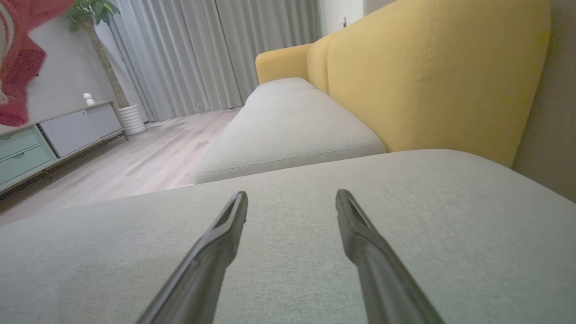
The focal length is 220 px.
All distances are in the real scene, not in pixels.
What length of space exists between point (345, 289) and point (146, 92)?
4.293 metres

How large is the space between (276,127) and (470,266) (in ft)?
2.080

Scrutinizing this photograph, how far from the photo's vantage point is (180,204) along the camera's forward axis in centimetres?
36.9

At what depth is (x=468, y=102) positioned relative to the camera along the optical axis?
48.3 cm

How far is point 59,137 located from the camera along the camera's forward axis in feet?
6.132

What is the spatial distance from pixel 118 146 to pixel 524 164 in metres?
3.319

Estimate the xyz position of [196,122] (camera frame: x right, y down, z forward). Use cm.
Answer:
(-125.8, -78.9, 302.4)

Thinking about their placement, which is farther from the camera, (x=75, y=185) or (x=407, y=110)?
(x=75, y=185)

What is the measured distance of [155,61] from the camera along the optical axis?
3.306 meters

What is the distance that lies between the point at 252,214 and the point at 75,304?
210 millimetres

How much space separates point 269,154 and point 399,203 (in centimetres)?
39.2

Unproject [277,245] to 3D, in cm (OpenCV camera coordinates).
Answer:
(-1.2, 7.3, 24.9)

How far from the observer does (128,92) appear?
3.235 m

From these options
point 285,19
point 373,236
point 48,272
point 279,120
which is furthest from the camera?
point 285,19

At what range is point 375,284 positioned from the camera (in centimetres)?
6.6

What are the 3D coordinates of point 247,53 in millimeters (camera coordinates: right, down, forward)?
(-609, -1903, 3298)

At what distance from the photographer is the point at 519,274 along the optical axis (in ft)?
0.606

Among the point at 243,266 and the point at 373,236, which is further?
the point at 243,266

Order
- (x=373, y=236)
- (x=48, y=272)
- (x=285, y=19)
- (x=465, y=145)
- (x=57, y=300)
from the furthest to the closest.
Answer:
(x=285, y=19), (x=465, y=145), (x=48, y=272), (x=57, y=300), (x=373, y=236)

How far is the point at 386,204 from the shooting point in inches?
11.35

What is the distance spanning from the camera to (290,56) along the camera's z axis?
8.225 ft

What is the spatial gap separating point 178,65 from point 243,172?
3.605 m
